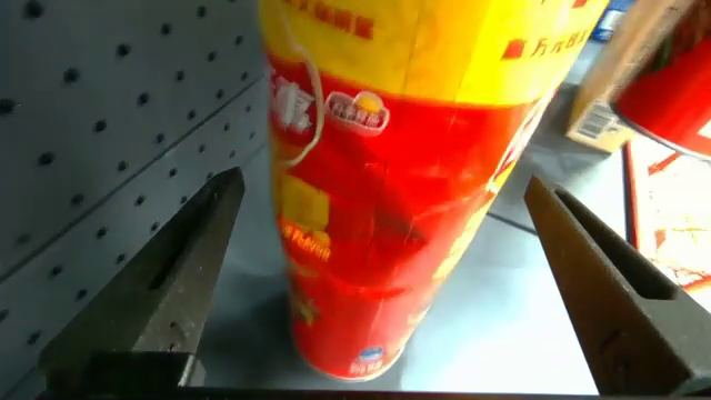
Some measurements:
i need the depth for the point at <572, 275>
I need it in inches. Number only.
4
Give an estimate of the distance between the point at <128, 236> and the point at <579, 238>. I need it in inches. Number only.
8
Is the point at <128, 236> more in the foreground than the point at <579, 238>? Reply YES or NO.
NO
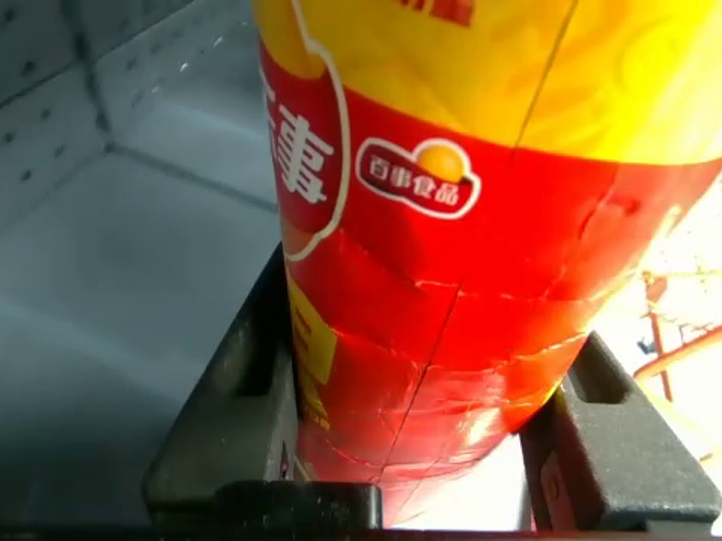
i need the depth for the point at <146, 200>
I need it in inches. Number only.
11
Give an estimate of the distance between the point at <217, 83> and the point at <146, 200>. I need it in inches. Number only.
5
Is the point at <134, 292> more in the foreground than the point at <152, 56>? Reply YES or NO.
YES
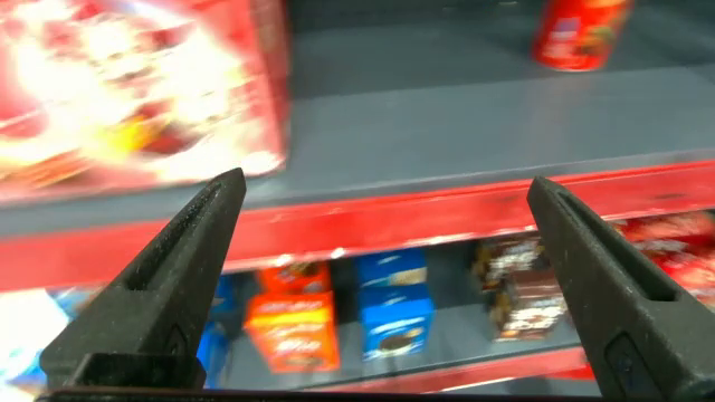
i need the depth for the point at <121, 44>
I need it in inches. Number only.
7
Give an estimate of the distance between the point at <676, 208> and the point at <208, 102>. I need it in inches. Number only.
14
Is the point at <208, 102> more in the foreground than the point at <676, 208>? Reply YES or NO.
YES
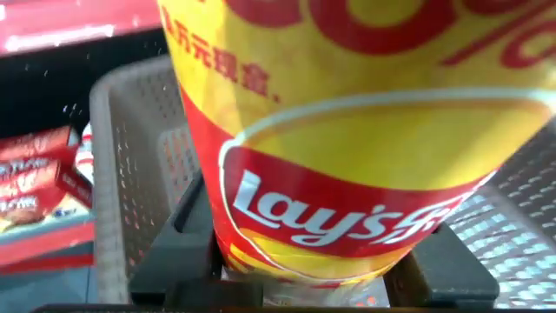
i need the depth for the point at <519, 281>
I need it in inches. Number only.
9
Give an estimate of the distance between the point at <191, 163> and the point at <168, 127>. I need it in inches. Number only.
2
Is the point at <191, 163> more in the foreground than the point at <75, 295>? Reply YES or NO.
YES
